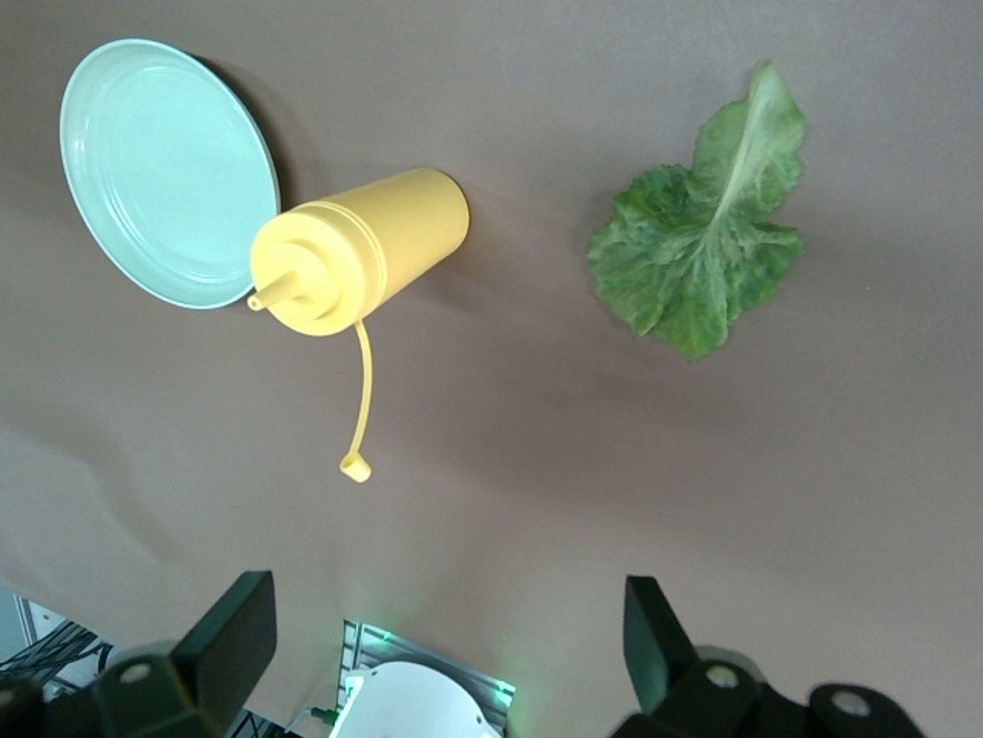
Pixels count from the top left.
What move do the gripper fingers need, in their own frame, to reach the yellow squeeze bottle (metres)? Return JSON. Positive means left and up and forward.
Answer: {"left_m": 0.065, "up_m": 0.098, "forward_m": 0.124}
Across and up/down, how far is the green lettuce leaf from where the TCP is pointing (metres)? Return JSON. Positive means left and up.
Answer: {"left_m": -0.135, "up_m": 0.108}
After going 0.43 metres forward, am I still short of the green lettuce leaf? Return JSON.
Answer: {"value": false}
